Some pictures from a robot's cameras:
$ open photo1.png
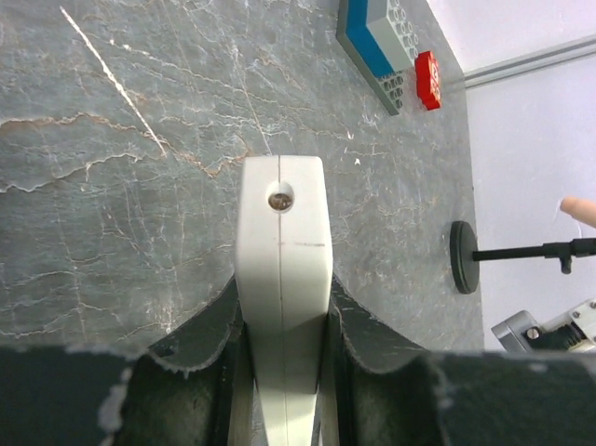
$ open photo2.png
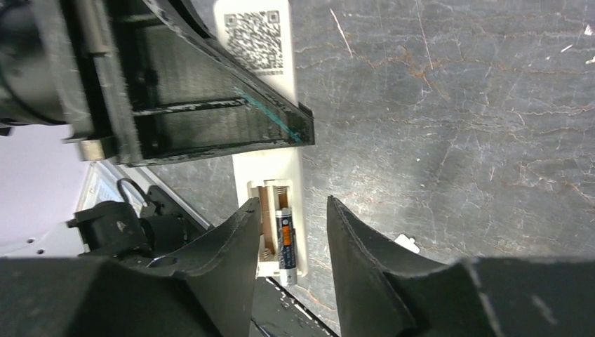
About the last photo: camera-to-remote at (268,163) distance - 157 millimetres
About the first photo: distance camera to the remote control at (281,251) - 82 millimetres
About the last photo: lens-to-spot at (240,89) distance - 140 millimetres
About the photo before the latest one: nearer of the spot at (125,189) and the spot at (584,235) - the spot at (125,189)
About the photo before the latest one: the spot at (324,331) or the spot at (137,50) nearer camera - the spot at (324,331)
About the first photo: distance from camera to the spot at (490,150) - 842 millimetres
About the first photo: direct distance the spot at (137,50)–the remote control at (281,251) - 150 millimetres
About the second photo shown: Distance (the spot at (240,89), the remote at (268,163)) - 40 millimetres
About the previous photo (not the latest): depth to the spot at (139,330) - 170 millimetres
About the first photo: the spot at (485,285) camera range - 797 millimetres
